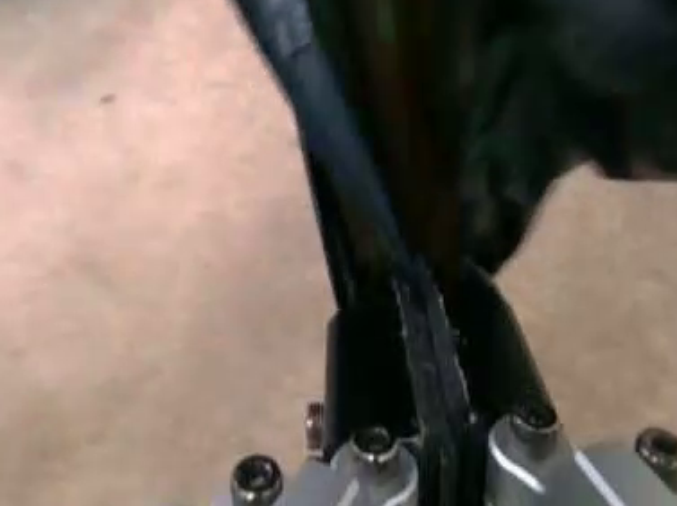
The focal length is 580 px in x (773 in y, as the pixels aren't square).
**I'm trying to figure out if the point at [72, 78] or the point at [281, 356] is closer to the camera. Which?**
point at [281, 356]

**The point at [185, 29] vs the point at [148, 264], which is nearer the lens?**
point at [148, 264]

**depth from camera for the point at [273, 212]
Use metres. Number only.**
0.488

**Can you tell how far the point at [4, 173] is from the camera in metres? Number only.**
0.510

